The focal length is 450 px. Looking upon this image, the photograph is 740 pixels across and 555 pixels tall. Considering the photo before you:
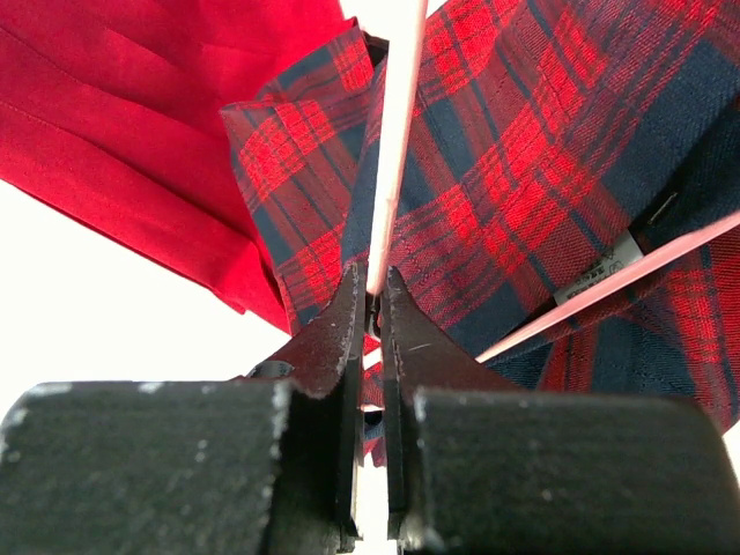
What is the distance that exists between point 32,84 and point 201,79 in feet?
0.433

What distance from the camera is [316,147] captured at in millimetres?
280

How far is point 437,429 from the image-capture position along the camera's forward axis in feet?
0.118

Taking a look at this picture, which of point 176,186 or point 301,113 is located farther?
point 176,186

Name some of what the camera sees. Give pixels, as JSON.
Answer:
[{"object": "hanger bar", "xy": [400, 116]}]

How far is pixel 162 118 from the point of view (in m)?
0.374

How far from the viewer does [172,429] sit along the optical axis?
0.037 metres

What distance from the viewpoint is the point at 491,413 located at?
36 millimetres

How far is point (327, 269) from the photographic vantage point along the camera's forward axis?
283 millimetres

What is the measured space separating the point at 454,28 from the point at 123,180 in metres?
0.263

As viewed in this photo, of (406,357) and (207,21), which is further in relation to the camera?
(207,21)

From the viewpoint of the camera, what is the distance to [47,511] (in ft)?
0.111

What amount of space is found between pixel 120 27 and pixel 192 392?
415 millimetres

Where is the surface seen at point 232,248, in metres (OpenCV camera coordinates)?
(-0.122, -0.014, 0.396)

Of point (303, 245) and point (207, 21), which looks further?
point (207, 21)

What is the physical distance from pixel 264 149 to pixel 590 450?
0.280m

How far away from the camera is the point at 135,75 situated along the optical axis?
36.4 cm

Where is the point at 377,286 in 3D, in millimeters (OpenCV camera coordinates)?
(0, 6, 130)
